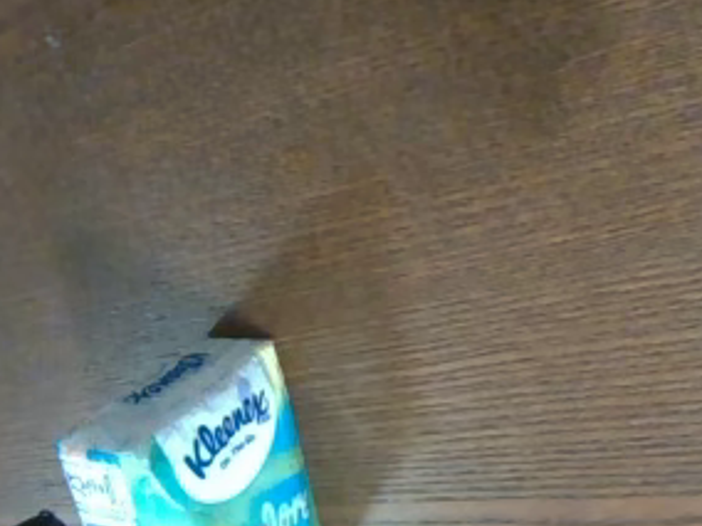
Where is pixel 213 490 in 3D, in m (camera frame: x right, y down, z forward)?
(-0.030, 0.051, 0.187)

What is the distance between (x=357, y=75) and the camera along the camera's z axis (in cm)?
17.0

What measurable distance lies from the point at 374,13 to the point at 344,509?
131mm

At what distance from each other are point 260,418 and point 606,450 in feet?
0.273

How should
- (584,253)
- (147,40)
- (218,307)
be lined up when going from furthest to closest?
(218,307) → (147,40) → (584,253)

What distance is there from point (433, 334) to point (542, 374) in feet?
0.087

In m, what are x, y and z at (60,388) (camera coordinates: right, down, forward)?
(-0.085, 0.037, 0.250)

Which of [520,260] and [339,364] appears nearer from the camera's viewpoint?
[520,260]

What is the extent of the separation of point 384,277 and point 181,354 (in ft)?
0.223

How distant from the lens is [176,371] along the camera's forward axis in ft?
0.661

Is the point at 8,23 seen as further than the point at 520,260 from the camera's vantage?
Yes

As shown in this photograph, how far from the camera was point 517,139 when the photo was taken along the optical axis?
0.522 feet

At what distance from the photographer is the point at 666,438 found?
0.557 feet

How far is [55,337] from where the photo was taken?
0.793 ft

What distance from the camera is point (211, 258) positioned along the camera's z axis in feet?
0.675

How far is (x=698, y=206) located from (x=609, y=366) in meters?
0.041

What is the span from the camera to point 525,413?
0.601 feet

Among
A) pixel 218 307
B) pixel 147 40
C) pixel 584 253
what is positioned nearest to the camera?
pixel 584 253

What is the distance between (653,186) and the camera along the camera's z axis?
0.494ft

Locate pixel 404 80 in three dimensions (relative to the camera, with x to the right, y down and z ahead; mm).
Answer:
(11, -38, 166)

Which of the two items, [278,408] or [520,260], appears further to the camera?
[278,408]

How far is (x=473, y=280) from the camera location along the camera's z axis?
176mm
